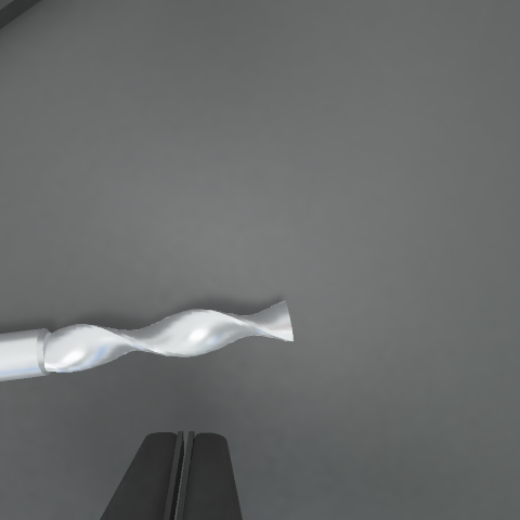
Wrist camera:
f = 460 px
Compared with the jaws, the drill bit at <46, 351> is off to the left.
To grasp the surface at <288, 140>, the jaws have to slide right.
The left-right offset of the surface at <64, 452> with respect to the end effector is 1.1 in to the left.
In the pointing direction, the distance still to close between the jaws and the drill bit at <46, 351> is 0.2 in.
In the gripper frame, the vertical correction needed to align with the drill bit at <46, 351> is 0.7 in up.
